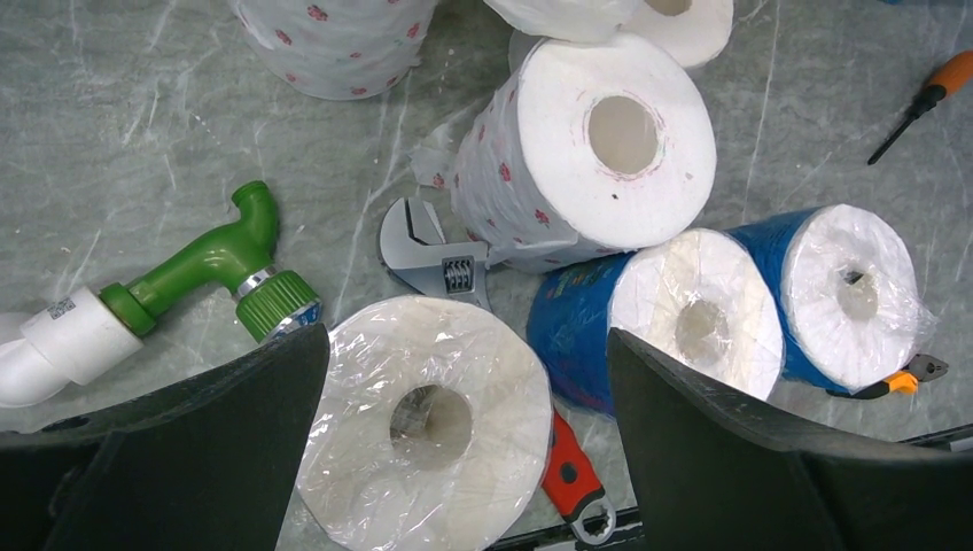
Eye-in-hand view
Q1. Which side of the pink-dotted roll seen at [335, 45] is the inner side, facing the plastic-wrapped roll seen at [829, 251], in the image, right or left?
A1. right

Q2. If the arm must approach the pink-dotted roll seen at [335, 45] from the side without crossing over the plastic-wrapped roll seen at [829, 251] in the image, should it come from the right or left?
A2. left

